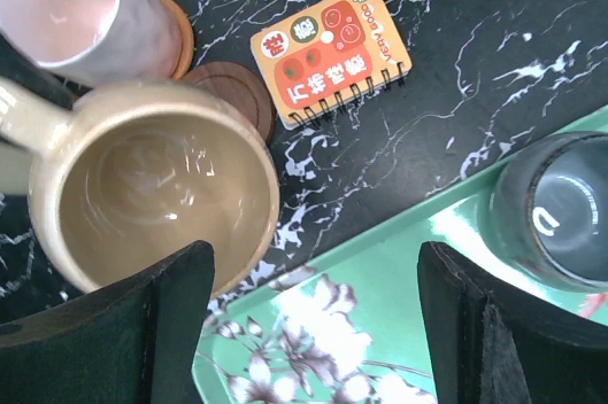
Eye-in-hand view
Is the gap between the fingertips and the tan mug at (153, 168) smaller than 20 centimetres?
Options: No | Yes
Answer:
Yes
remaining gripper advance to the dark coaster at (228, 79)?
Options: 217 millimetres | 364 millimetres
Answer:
217 millimetres
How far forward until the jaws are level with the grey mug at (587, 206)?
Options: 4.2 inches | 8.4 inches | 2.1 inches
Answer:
4.2 inches
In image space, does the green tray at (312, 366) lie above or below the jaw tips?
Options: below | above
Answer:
below
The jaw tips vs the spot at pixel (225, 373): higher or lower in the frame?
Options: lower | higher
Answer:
higher
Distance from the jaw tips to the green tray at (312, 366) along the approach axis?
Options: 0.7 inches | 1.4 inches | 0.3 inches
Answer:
1.4 inches
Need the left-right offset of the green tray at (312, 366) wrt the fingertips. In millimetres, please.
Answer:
left: 12 millimetres
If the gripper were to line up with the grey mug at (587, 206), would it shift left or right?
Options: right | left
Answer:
right
